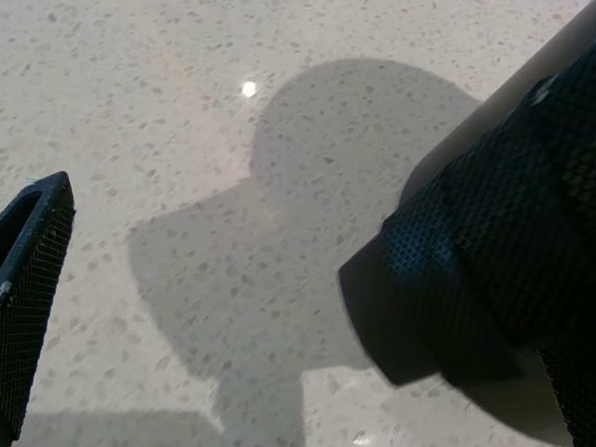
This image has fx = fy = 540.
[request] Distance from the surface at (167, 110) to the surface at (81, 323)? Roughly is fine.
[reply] around 9 centimetres
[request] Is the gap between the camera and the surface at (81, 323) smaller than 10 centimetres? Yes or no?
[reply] no
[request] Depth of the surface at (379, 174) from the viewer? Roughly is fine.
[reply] around 23 centimetres
